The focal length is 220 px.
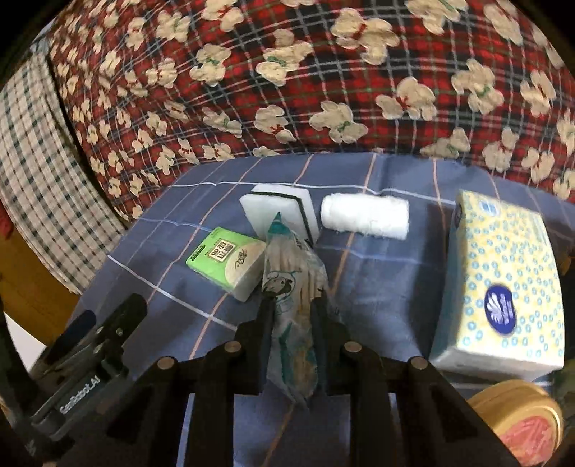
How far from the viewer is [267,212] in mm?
180

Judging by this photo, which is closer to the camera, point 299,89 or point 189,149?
point 299,89

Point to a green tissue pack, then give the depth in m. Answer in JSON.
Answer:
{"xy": [225, 264], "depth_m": 0.172}

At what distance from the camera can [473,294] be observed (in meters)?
0.083

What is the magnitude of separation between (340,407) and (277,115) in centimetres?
33.5

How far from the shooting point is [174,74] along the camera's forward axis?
9.21 inches

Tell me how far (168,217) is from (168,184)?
283mm

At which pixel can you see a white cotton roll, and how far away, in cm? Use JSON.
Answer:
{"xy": [365, 216], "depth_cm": 17.8}

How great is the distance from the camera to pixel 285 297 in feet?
0.381

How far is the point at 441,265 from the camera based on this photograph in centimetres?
14.9

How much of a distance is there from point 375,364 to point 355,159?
274mm

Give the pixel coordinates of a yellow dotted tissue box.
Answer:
(503, 284)

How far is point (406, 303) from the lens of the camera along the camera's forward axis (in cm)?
13.9

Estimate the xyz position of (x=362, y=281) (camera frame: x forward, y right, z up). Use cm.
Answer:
(16.0, 5.5, -2.6)

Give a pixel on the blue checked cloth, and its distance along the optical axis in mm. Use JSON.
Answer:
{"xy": [377, 259], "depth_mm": 169}

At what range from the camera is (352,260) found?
0.573ft

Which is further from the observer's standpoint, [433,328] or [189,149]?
[189,149]

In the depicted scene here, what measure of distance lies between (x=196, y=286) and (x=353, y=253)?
0.148 meters

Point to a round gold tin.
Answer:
(521, 420)

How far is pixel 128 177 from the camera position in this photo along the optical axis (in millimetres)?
529

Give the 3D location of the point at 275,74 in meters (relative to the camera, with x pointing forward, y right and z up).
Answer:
(0.217, -0.019, 0.219)

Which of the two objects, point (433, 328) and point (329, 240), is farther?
point (329, 240)
